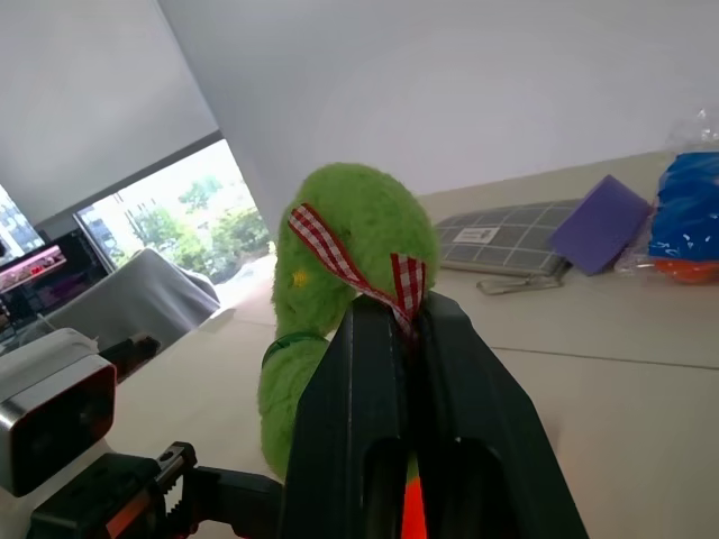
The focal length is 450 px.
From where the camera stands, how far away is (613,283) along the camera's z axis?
0.358 m

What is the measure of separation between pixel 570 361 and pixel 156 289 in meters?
0.987

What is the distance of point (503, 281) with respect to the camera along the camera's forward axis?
1.390 feet

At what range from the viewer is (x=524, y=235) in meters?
0.455

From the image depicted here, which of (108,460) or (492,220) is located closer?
(108,460)

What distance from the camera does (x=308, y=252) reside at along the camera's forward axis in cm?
10.5

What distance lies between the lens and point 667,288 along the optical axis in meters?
0.323

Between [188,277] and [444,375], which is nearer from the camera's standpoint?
[444,375]

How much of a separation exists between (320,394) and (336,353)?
10 mm

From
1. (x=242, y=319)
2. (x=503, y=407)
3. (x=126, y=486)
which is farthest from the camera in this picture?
(x=242, y=319)

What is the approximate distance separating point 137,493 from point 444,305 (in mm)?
154

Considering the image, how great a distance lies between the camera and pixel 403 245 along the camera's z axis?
8.8 centimetres

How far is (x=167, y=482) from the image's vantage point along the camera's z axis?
185 millimetres

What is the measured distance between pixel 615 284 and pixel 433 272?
1.073 feet

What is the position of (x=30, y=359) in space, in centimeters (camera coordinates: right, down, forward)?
(-11.7, 3.2, 15.9)

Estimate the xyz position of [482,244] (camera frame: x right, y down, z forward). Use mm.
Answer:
(137, -28, 478)

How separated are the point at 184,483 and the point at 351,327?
0.160 meters

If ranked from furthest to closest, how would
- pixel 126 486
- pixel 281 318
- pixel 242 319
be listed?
pixel 242 319 → pixel 126 486 → pixel 281 318

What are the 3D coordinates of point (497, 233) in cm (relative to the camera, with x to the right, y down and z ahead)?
(15.3, -4.0, 48.0)

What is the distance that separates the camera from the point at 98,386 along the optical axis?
0.168 meters

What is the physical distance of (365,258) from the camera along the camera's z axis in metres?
0.090

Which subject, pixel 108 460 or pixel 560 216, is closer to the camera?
pixel 108 460

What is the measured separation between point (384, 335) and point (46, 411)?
138 mm
